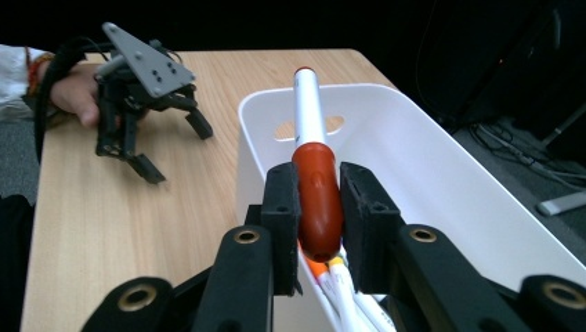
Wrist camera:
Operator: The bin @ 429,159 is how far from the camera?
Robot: 294 mm
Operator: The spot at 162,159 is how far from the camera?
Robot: 373 mm
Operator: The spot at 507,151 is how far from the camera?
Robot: 1779 mm
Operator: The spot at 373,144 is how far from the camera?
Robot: 347 mm
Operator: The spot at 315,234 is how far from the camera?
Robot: 90 mm
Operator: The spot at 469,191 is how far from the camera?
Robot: 262 mm
